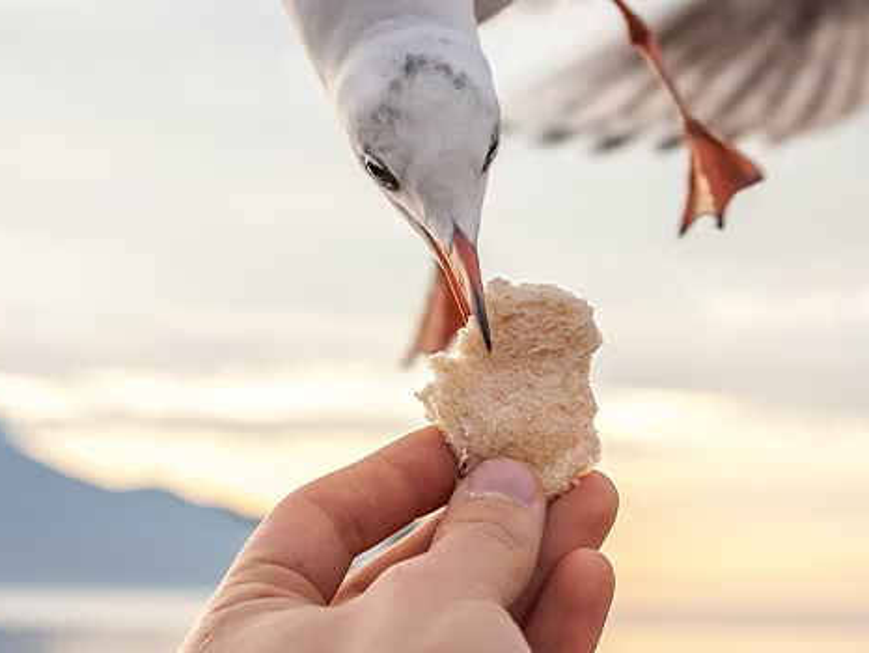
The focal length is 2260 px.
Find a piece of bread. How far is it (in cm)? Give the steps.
Pixel: (521, 385)
Opposite edges: (523, 284), (547, 497)
Apparent size = √((547 − 523)² + (497 − 284)²) = 214 px
True size ≈ 4.9 cm
Distance = focal length × true size / apparent size = 2260 × 4.9 / 214 = 51.7 cm
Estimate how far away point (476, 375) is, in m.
0.519
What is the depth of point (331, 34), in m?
0.604
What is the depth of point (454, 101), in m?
0.531
